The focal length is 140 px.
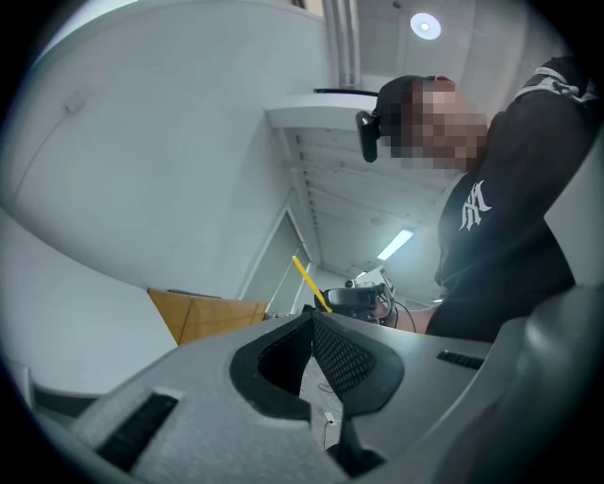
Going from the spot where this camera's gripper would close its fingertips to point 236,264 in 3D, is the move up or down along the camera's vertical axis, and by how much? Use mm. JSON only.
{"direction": "down", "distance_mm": 206}

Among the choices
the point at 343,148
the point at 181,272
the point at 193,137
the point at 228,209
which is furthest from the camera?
the point at 343,148

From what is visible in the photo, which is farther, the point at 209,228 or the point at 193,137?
the point at 209,228

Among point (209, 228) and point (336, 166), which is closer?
point (209, 228)

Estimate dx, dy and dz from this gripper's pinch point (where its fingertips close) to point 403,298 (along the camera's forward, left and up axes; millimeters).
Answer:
(3985, -3463, -1965)

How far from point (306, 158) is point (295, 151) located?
0.174 m

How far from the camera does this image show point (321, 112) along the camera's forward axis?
0.909 m

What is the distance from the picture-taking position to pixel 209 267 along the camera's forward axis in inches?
42.27

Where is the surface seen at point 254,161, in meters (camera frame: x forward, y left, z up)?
(1.142, 0.428, 0.699)

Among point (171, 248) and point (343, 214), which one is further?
point (343, 214)

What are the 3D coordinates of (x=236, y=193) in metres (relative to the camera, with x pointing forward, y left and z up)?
(1.104, 0.554, 0.389)

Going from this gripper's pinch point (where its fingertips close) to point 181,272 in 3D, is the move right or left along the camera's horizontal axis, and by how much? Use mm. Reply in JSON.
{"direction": "left", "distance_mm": 881}

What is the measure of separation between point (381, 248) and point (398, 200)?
119.2cm

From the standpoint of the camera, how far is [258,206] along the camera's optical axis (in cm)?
140.9

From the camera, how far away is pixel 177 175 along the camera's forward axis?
640mm

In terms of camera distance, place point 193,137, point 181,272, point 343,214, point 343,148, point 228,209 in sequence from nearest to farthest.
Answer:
point 193,137, point 181,272, point 228,209, point 343,148, point 343,214

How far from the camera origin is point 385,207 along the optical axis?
1.815 metres

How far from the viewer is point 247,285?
1701 millimetres

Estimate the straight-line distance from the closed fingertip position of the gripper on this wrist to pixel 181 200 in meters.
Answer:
1.015

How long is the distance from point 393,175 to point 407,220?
80.7cm

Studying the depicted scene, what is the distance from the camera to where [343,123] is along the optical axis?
89.7cm

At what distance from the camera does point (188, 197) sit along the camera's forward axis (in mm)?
749

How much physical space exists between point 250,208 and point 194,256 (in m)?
0.662

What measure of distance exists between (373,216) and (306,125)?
5.262 ft

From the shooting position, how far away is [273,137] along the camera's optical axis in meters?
1.229

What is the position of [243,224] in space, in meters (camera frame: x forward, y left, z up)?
(1.297, 0.566, 0.144)

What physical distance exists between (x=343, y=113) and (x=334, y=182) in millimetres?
1011
